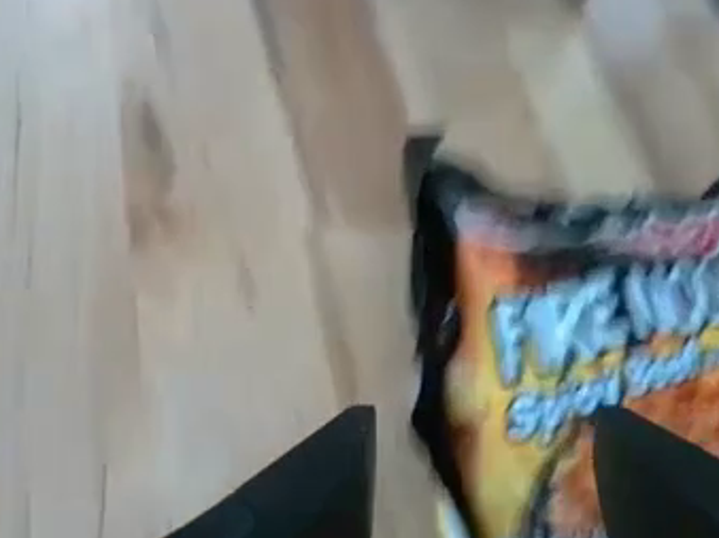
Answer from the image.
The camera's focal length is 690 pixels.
How far must the end effector travel sideways and vertically to aim directly at the red-orange Maruchan packet @ [632, 305]? -> right: 4.0 cm and up: 0.0 cm
How far ahead of the fingertips is the red-orange Maruchan packet @ [632, 305], measured along the gripper's pointing direction? -> 6.6 cm
